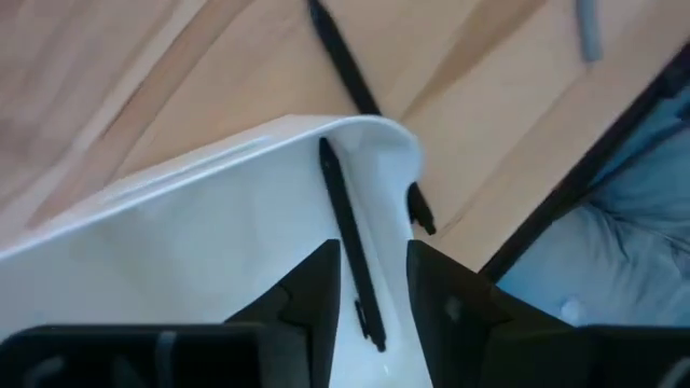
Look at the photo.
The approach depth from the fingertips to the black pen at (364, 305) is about 8.2 cm.
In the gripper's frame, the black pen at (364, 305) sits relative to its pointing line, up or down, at 8.0 cm down.
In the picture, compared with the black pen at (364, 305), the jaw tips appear higher.
